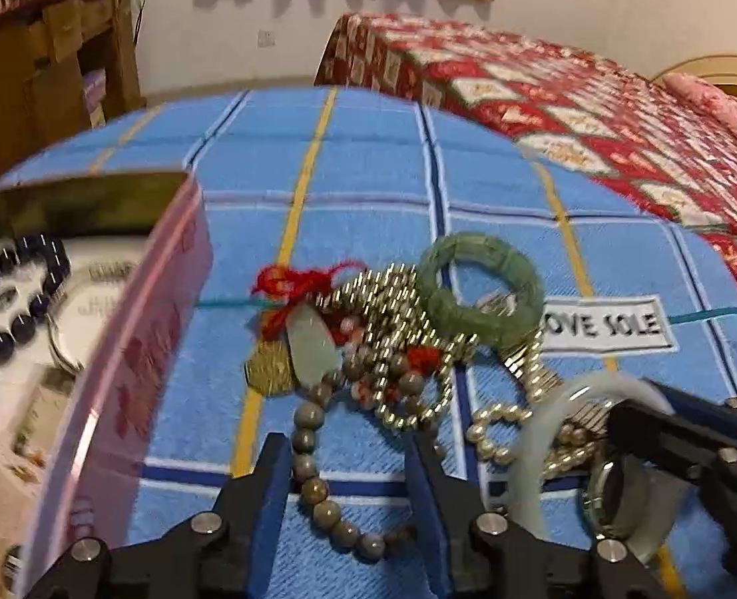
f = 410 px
[request] Which one is less deep in the scene, the spot at pixel column 631, row 132 or the pink tin? It may not be in the frame, in which case answer "n/a".
[reply] the pink tin
[request] How far does the spot at pixel column 244, row 510 sit from the spot at pixel column 182, row 244 in inches?
[reply] about 4.3 inches
